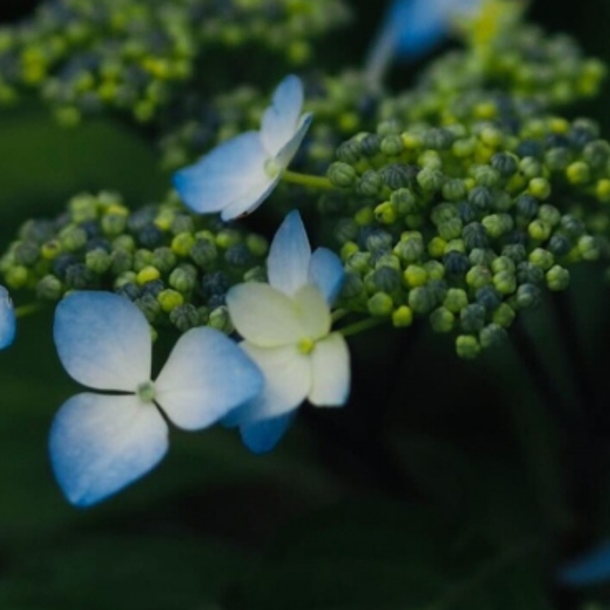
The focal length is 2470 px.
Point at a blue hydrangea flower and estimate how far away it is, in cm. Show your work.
Location: (290, 334)
Opposite edges: (273, 447), (298, 213)
Size in pixels = √((298 - 273)² + (447 - 213)²) = 235 px
Actual size ≈ 3.6 cm
Depth = focal length × actual size / size in pixels = 2470 × 3.6 / 235 = 37.8 cm
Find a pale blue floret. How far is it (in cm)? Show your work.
Location: (133, 394)
Opposite edges: (50, 456), (218, 331)
Size in pixels = √((218 - 50)² + (456 - 331)²) = 209 px
Actual size ≈ 3.2 cm
Depth = focal length × actual size / size in pixels = 2470 × 3.2 / 209 = 37.8 cm
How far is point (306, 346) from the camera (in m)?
0.37
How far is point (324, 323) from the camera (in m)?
0.37
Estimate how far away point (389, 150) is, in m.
0.38
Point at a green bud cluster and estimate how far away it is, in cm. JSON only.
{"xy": [155, 29], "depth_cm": 44.5}
